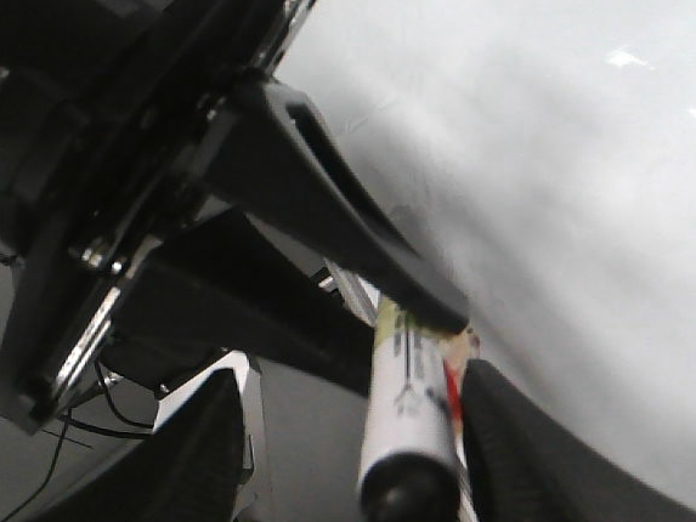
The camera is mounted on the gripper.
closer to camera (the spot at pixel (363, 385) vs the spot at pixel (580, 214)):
the spot at pixel (363, 385)
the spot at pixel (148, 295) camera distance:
13 centimeters
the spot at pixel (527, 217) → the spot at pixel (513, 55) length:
7 centimeters
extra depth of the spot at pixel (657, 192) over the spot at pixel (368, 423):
9 centimeters
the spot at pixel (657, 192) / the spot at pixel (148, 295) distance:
16 centimeters
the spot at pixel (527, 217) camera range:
25 centimeters
